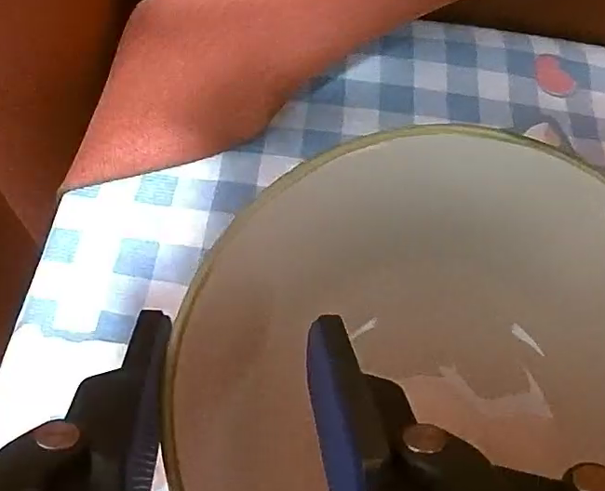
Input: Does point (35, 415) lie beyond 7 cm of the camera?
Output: Yes
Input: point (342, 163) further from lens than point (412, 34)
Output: No
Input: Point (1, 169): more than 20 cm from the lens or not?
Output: Yes
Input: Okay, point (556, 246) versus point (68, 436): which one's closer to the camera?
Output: Point (68, 436)
